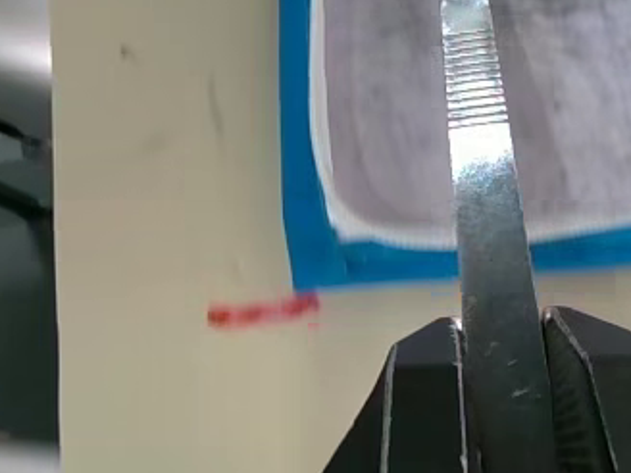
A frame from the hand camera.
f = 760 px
Check the photo: how much farther is the point at (247, 308) than the flat silver instrument at (489, 235)? 0.048 metres.
I'd like the distance from the camera to the point at (77, 89). 0.167 metres.
Range to the point at (181, 408)? 0.143 metres.
Please tell me whether the point at (454, 129) or the point at (337, 8) is farther from the camera. The point at (337, 8).
How far away does the point at (610, 156) sit from the point where this was shot? 0.141 metres.
What distance is the point at (310, 254) from the camera at? 0.147 metres.
